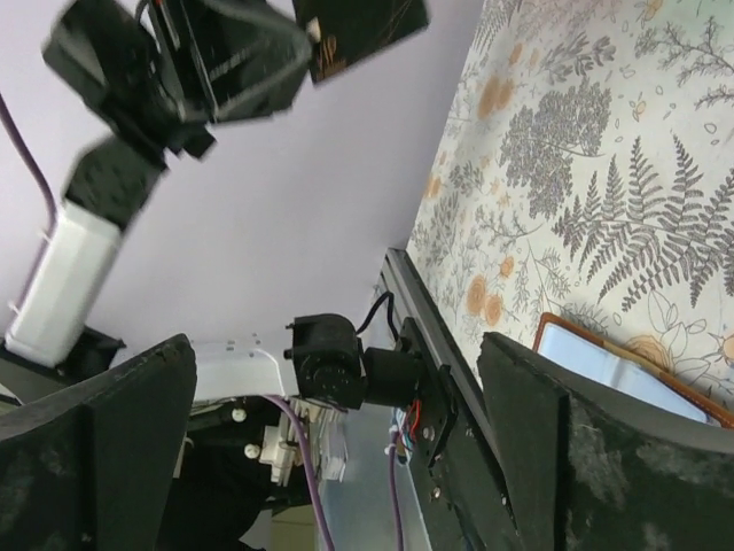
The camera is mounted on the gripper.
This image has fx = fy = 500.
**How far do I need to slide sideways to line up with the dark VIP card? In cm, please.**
The arm's lateral step to align the jaws with the dark VIP card is 1.0 cm right.

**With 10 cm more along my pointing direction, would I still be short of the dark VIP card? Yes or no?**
Yes.

